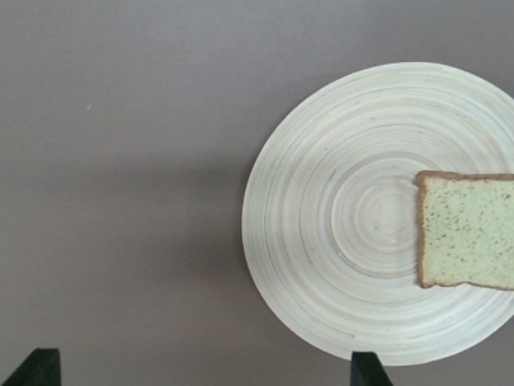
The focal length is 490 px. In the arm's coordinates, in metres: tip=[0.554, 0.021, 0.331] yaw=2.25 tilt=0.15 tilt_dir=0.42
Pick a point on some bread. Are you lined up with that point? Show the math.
Bread: at (493, 231)
Spot straight below the gripper: (241, 157)
Error right in the image ~ 0.234 m
Error up in the image ~ -0.064 m
Image right, in the arm's axes = (cos(yaw), sin(yaw)) = (cos(2.25), sin(2.25)) = (-0.628, 0.778)
Image up, in the arm's axes = (-sin(yaw), cos(yaw)) = (-0.778, -0.628)
Move = error right * image right + error up * image up = 0.234 * (-0.628, 0.778) + (-0.064) * (-0.778, -0.628) = (-0.097, 0.222) m
Goal = tip + move = (0.554, 0.021) + (-0.097, 0.222) = (0.457, 0.243) m
Length of the move = sqrt((-0.097)**2 + 0.222**2) = 0.242 m
Lined up (within 0.02 m)? 0.242 >= 0.02, so no
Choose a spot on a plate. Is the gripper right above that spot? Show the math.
Plate: at (331, 191)
Spot straight below the gripper: (241, 157)
Error right in the image ~ 0.089 m
Error up in the image ~ -0.032 m
Image right, in the arm's axes = (cos(yaw), sin(yaw)) = (cos(2.25), sin(2.25)) = (-0.628, 0.778)
Image up, in the arm's axes = (-sin(yaw), cos(yaw)) = (-0.778, -0.628)
Move = error right * image right + error up * image up = 0.089 * (-0.628, 0.778) + (-0.032) * (-0.778, -0.628) = (-0.031, 0.089) m
Goal = tip + move = (0.554, 0.021) + (-0.031, 0.089) = (0.523, 0.110) m
Length of the move = sqrt((-0.031)**2 + 0.089**2) = 0.094 m
Lined up (within 0.02 m)? 0.094 >= 0.02, so no
